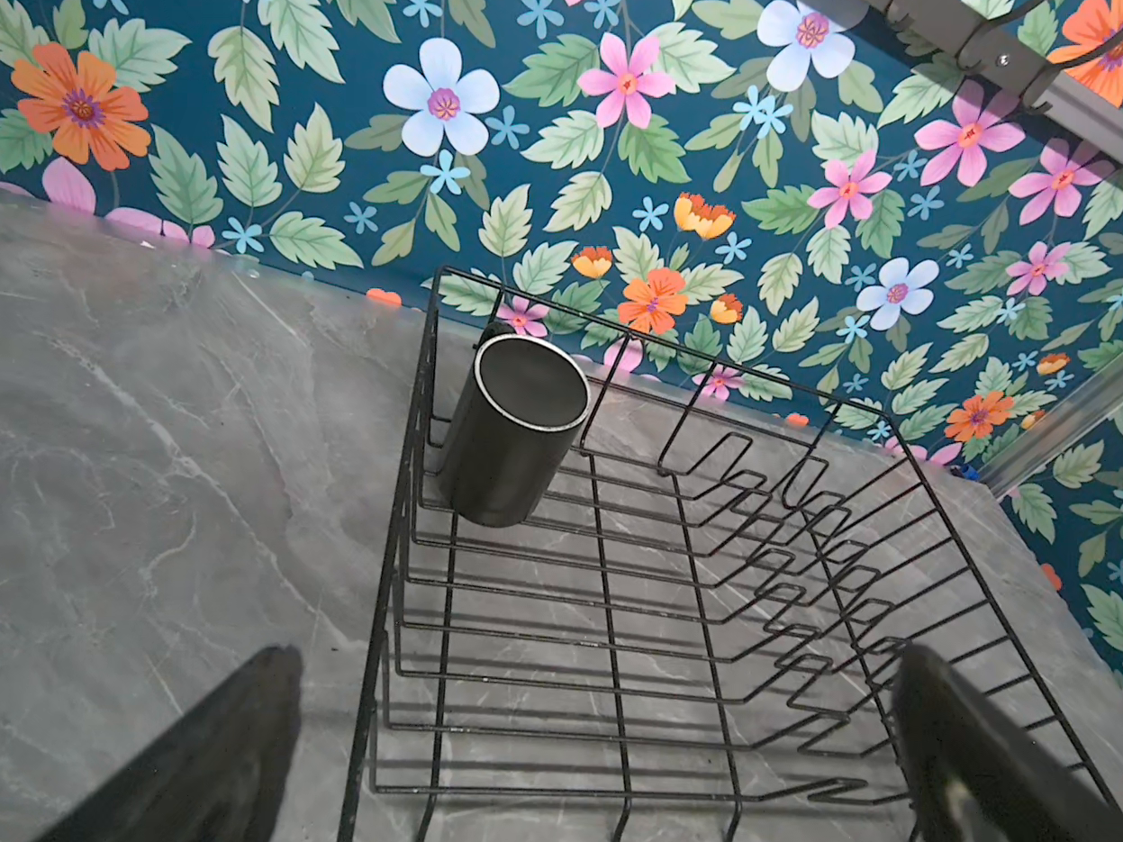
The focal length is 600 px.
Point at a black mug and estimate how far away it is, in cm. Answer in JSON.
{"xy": [513, 426], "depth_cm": 35.7}
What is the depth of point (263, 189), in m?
0.511
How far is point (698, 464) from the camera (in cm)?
54.9
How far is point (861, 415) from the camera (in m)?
0.770
